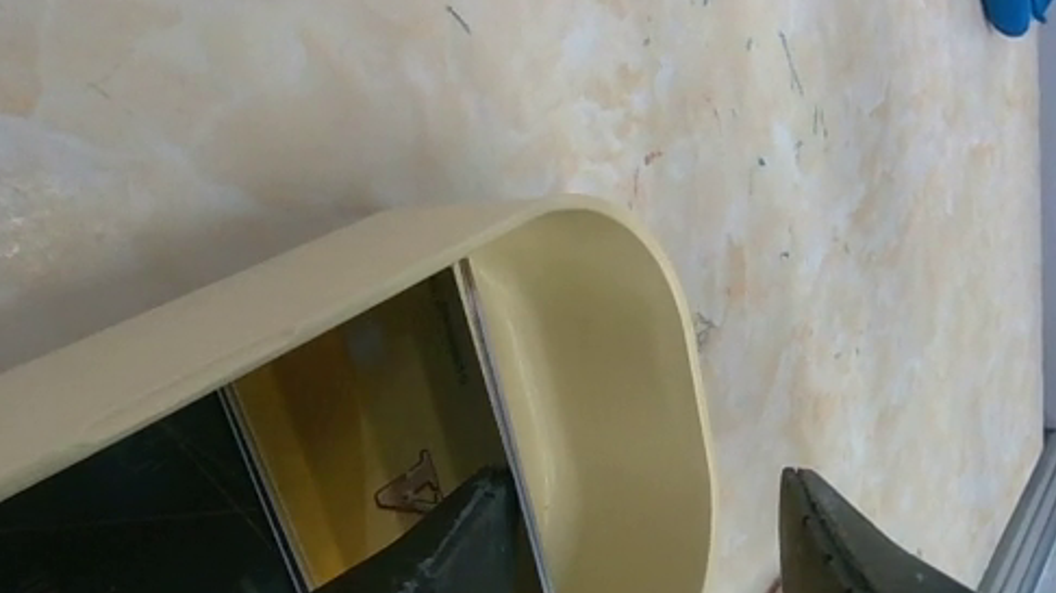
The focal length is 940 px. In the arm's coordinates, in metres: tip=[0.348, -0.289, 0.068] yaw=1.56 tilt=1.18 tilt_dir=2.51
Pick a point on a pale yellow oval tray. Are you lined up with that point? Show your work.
Pale yellow oval tray: pixel (574, 281)
Where the gripper would land if lowered straight down: (410, 465)
Error right in the picture ≈ 0.022 m
Error up in the picture ≈ 0.036 m
Picture right, in the arm's axes = (cos(yaw), sin(yaw)) = (cos(1.56), sin(1.56)) = (0.011, 1.000)
Picture up, in the arm's axes = (-sin(yaw), cos(yaw)) = (-1.000, 0.011)
Move = error right × picture right + error up × picture up = 0.022 × (0.011, 1.000) + 0.036 × (-1.000, 0.011) = (-0.036, 0.022) m
Target = tip + move = (0.348, -0.289) + (-0.036, 0.022) = (0.312, -0.267) m
Distance to move = √((-0.036)² + 0.022²) = 0.042 m
Lined up (within 0.02 m)? 0.042 ≥ 0.02, so no
